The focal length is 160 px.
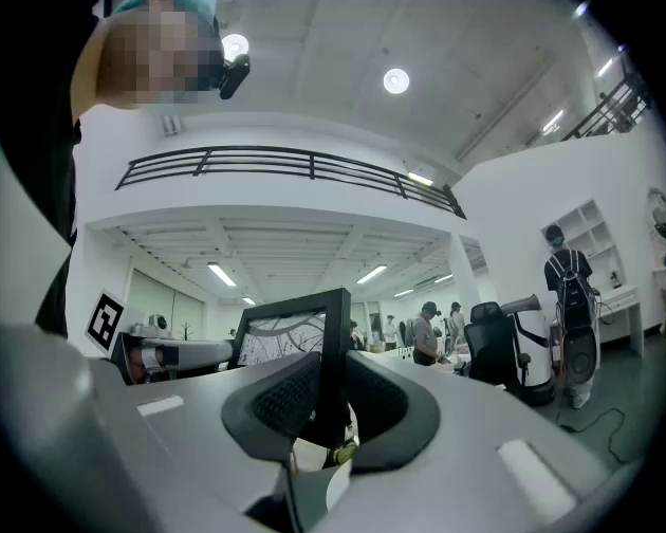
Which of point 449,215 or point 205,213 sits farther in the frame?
point 449,215

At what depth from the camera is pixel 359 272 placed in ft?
14.180

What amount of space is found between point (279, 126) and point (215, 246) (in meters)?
2.636

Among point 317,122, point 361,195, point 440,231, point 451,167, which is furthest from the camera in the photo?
point 451,167

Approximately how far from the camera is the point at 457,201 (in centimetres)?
291.9

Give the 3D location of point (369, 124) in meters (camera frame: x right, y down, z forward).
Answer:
(0.862, -3.380, 3.029)

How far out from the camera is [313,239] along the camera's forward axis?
261.6 cm

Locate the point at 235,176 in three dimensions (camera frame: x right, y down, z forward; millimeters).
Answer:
(-1105, -1032, 1512)

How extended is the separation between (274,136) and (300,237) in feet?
6.330

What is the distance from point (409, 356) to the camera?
3.816 m

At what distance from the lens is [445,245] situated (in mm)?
2385

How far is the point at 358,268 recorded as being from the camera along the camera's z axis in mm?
3991

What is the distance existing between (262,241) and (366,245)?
1865mm

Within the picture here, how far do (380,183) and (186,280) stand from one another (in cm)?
524.0

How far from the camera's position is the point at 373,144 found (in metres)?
3.228

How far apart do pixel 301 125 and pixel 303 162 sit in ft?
4.887

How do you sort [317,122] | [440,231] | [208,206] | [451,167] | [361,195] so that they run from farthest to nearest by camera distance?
[451,167]
[317,122]
[440,231]
[361,195]
[208,206]

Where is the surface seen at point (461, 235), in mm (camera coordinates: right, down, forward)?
(2247, -559, 2338)

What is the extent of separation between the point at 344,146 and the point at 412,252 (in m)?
2.739

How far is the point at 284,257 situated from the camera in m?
2.841

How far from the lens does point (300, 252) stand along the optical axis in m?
2.972

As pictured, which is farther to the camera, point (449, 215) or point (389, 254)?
point (389, 254)

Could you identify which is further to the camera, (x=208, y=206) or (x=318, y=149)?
(x=318, y=149)
